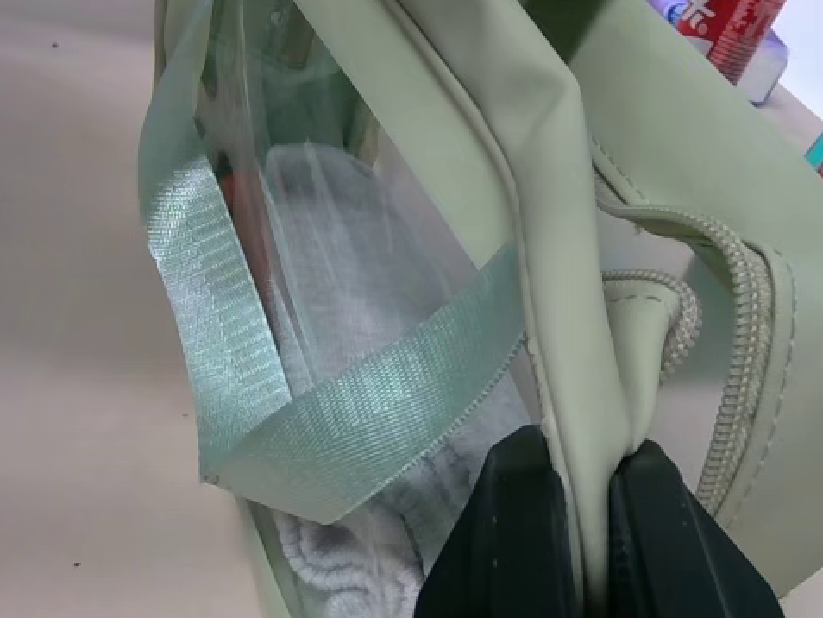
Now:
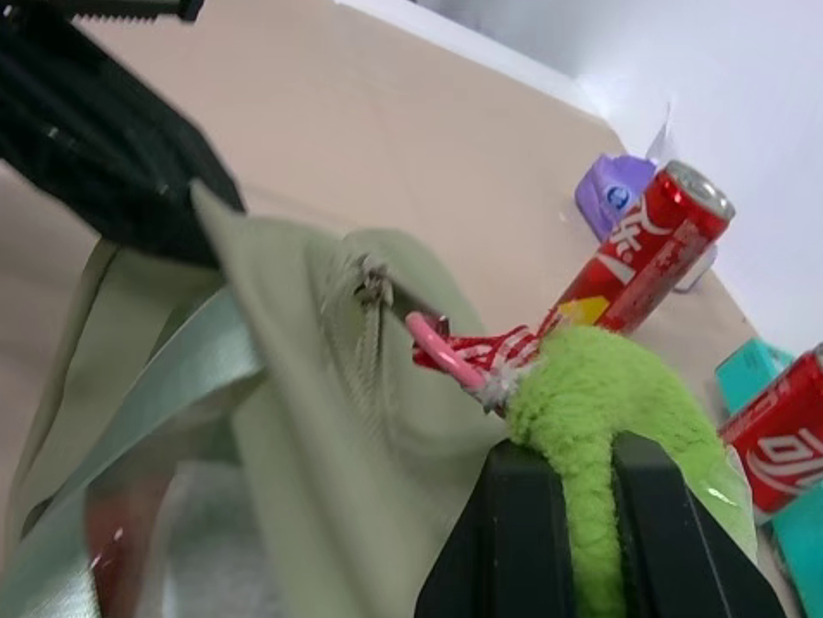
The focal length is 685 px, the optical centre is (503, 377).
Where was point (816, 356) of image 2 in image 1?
out of view
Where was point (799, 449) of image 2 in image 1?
out of view
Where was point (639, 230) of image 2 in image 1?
out of view
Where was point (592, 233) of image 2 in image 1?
hidden
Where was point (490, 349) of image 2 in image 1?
out of view
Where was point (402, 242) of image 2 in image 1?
out of view
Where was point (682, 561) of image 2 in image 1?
on the gripper
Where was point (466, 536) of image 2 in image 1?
on the gripper
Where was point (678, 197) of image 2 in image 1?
out of view
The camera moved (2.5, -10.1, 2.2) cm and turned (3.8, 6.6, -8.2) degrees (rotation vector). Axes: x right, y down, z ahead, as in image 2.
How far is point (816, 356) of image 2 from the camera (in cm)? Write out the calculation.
In image 1: out of view, so can't triangulate
Depth: about 34.9 cm
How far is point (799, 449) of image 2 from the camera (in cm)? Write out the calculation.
In image 1: out of view, so can't triangulate
Depth: about 34.5 cm
